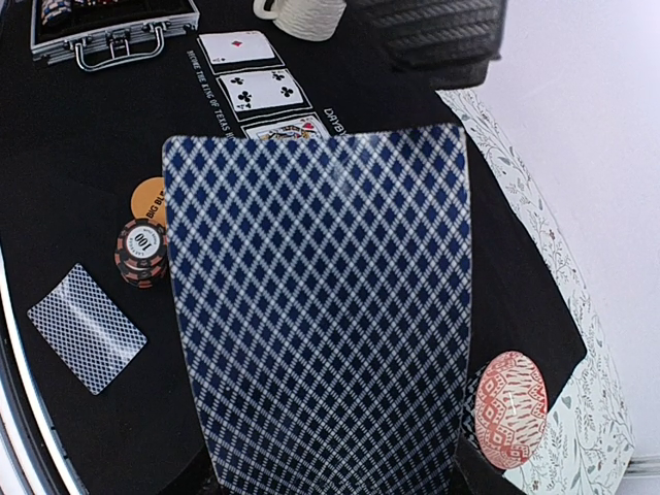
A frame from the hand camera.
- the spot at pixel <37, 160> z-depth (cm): 23.5
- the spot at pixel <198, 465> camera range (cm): 6.3
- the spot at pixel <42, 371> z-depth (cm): 18.6
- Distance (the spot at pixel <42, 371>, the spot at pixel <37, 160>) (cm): 18.6
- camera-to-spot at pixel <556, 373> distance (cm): 39.6
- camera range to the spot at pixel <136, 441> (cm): 19.9
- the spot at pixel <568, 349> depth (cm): 42.4
